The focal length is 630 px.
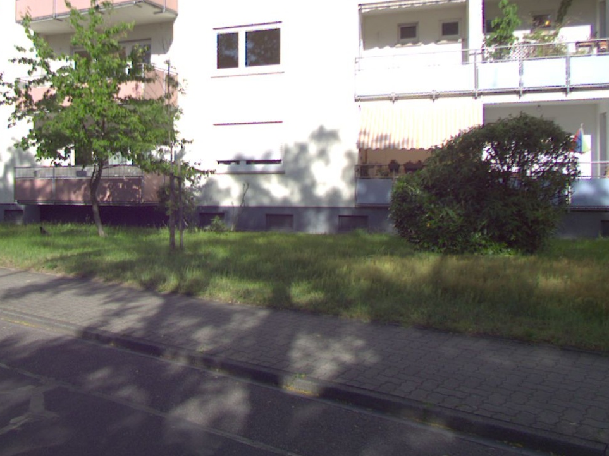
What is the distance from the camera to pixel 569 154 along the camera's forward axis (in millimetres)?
11546

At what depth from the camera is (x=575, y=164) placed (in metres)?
12.2

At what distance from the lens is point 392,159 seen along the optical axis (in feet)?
61.0

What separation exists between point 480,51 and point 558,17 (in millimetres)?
2690

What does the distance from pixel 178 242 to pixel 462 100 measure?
8170 millimetres

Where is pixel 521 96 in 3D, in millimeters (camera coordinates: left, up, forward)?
(-5088, 3116, 16334)

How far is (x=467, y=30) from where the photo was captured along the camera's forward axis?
17956 mm

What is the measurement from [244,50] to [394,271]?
50.4 feet

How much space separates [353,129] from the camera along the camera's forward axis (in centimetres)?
1722

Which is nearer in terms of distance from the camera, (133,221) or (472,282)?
(472,282)

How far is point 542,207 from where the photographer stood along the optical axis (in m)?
11.7

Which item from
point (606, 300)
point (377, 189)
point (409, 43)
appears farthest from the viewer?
point (409, 43)

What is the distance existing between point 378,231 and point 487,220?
5786mm

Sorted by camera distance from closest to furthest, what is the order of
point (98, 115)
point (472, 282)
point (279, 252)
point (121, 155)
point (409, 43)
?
point (472, 282) < point (279, 252) < point (98, 115) < point (121, 155) < point (409, 43)

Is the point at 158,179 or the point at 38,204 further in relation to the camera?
the point at 38,204

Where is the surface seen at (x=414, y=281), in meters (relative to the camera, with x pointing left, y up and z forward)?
(-1.26, -0.60, 8.03)

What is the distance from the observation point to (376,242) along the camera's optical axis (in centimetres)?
1425

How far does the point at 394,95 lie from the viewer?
55.1 feet

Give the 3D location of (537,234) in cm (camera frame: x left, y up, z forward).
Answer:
(-391, -7, 1194)

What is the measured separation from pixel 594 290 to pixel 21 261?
8.31 meters

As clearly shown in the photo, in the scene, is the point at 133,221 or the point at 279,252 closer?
the point at 279,252

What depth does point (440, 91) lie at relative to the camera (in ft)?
59.9

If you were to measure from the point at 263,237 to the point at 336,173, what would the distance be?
304 cm
